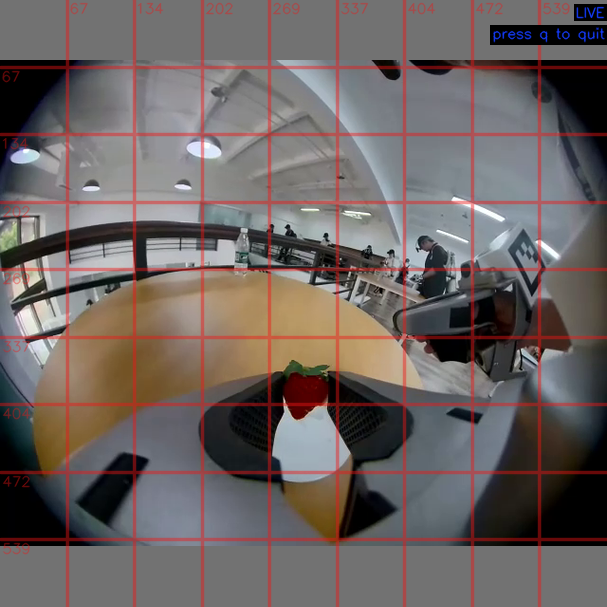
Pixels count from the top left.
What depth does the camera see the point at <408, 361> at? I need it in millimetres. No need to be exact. In this image, the depth of the point at <408, 361> is roughly 341 mm.
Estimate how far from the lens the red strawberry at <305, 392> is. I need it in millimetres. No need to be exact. The red strawberry at <305, 392> lies at roughly 89 mm from the camera.
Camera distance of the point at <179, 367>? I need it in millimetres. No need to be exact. The point at <179, 367> sits 184 mm from the camera.
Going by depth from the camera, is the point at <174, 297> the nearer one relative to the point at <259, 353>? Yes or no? No
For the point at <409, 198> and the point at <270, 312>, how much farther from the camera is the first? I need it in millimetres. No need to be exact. The depth of the point at <409, 198> exceeds that of the point at <270, 312> by 2340 mm.
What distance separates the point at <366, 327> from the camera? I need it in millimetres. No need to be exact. The estimated depth of the point at <366, 327> from the camera is 485 mm.
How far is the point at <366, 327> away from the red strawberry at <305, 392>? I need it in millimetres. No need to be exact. Measured point to point, the point at <366, 327> and the red strawberry at <305, 392> are 455 mm apart.
